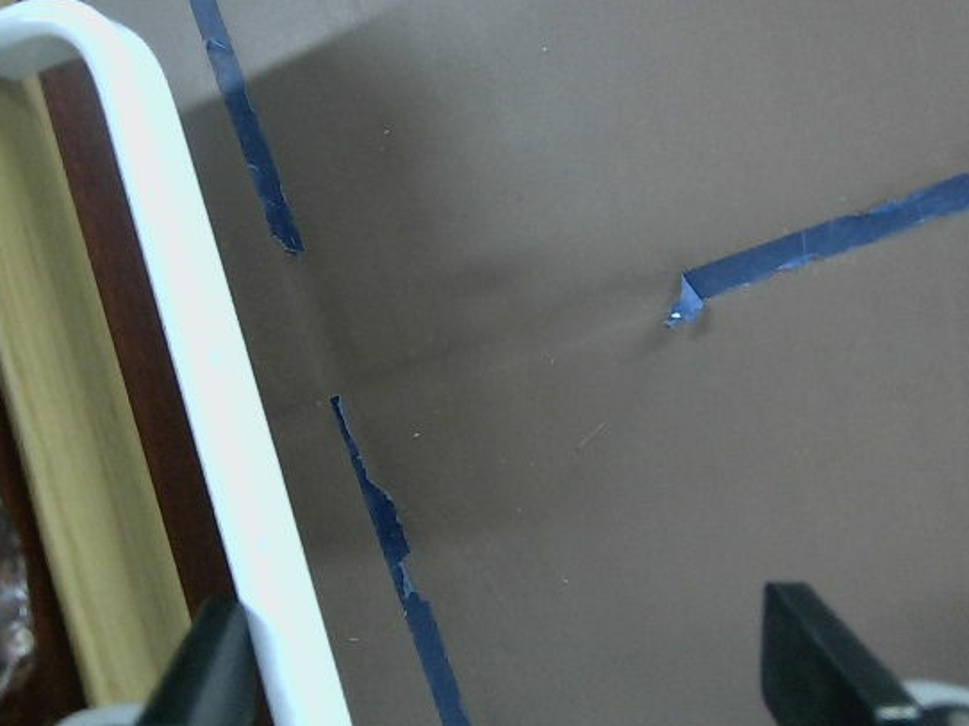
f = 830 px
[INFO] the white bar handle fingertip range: 0.144 m
